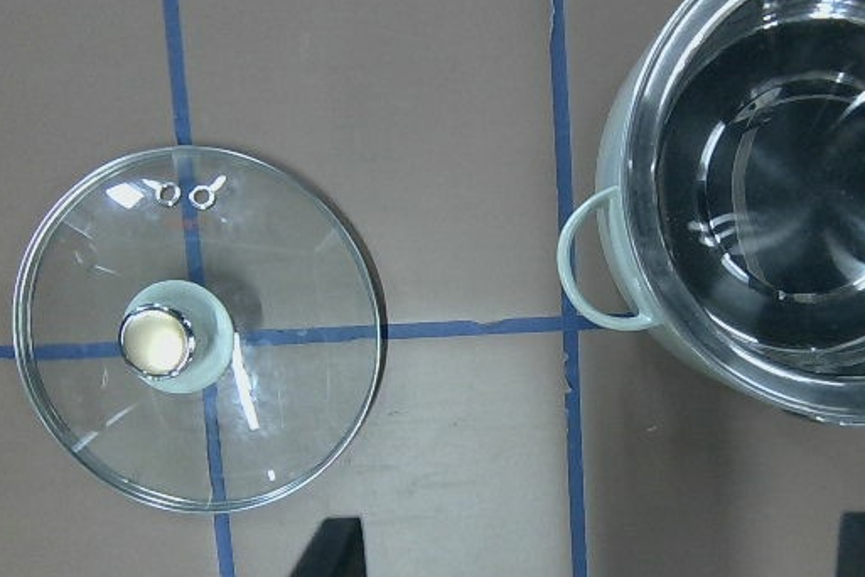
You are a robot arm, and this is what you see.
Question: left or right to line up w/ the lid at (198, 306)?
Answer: Left.

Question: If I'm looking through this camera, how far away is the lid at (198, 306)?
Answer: 47 centimetres.

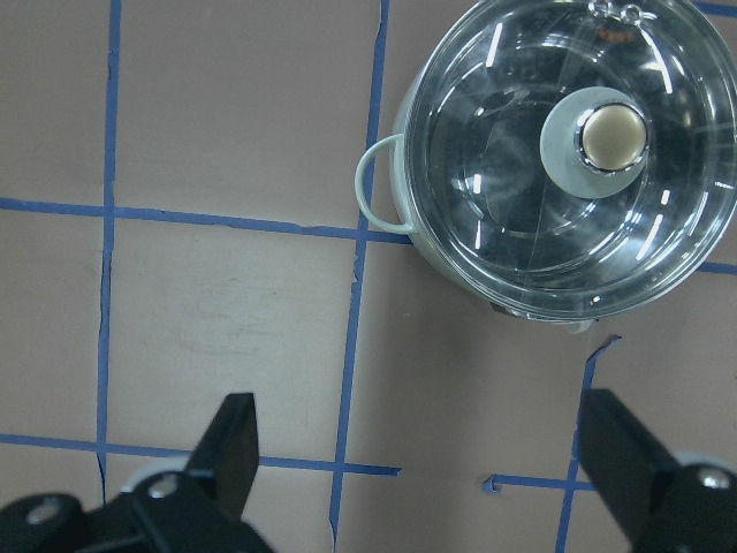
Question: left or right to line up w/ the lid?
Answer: Right.

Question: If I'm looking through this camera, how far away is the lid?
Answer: 33 centimetres.

